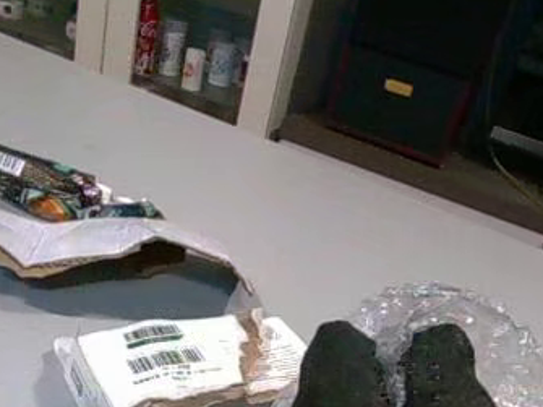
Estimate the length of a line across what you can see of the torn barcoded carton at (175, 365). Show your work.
Physical size ≈ 10.2 cm
Opposite edges: (76, 403), (284, 324)
Size in the image = sqrt((284 - 76)^2 + (403 - 324)^2) = 222 px
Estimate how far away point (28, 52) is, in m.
0.781
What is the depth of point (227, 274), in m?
0.421
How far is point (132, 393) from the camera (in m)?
0.247
